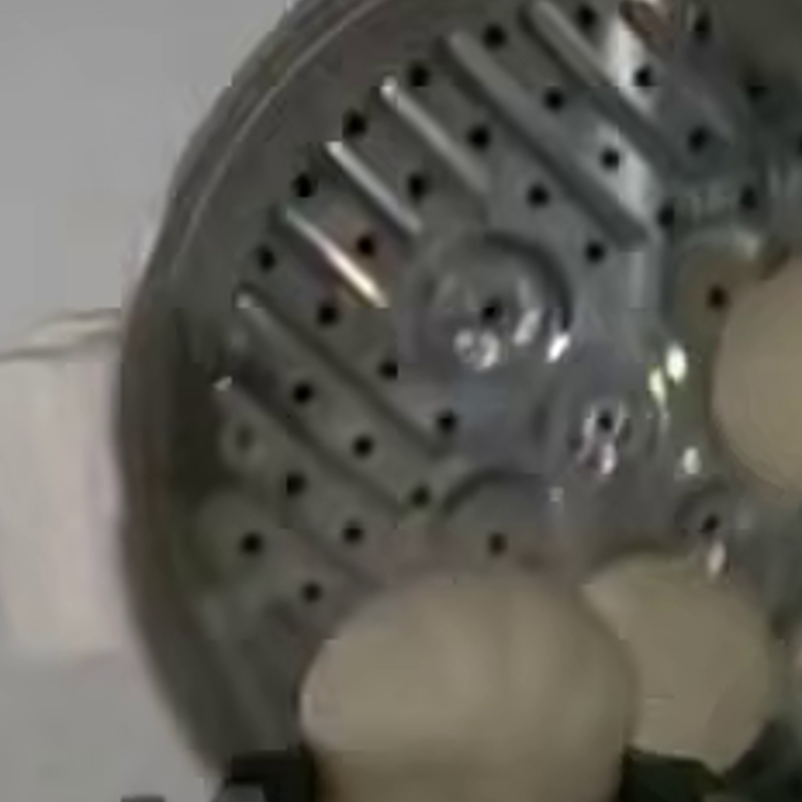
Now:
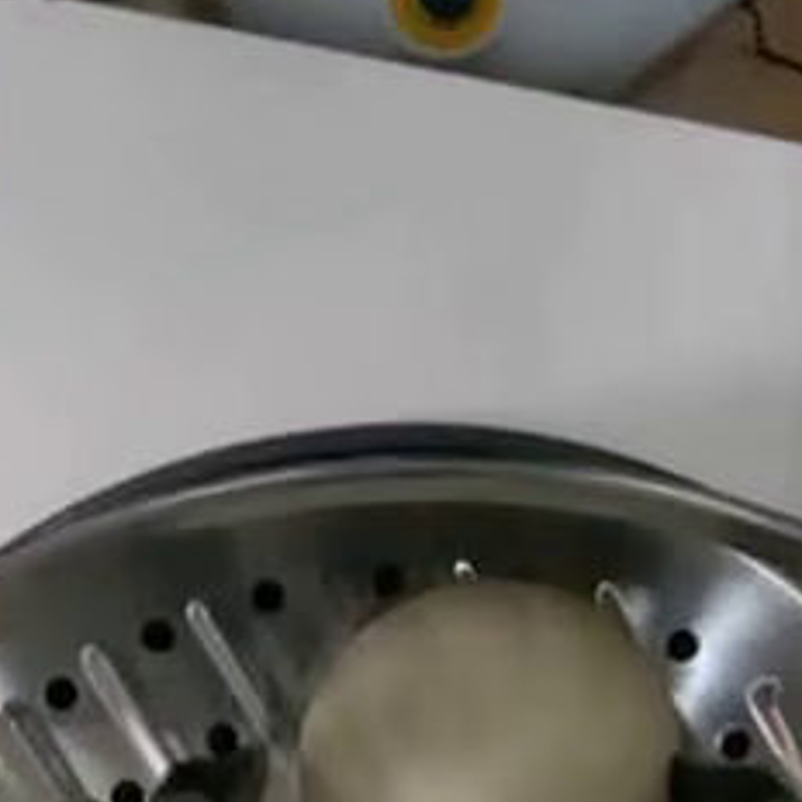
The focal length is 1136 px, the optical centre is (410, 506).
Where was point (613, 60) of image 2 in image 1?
out of view
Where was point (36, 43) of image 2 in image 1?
out of view
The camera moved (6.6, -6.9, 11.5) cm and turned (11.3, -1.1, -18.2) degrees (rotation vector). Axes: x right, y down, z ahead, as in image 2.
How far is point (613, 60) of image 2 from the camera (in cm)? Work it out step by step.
Match in image 1: out of view, so can't triangulate
Depth ≈ 88.2 cm
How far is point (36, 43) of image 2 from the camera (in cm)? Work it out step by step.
Match in image 1: out of view, so can't triangulate
Depth ≈ 35.6 cm
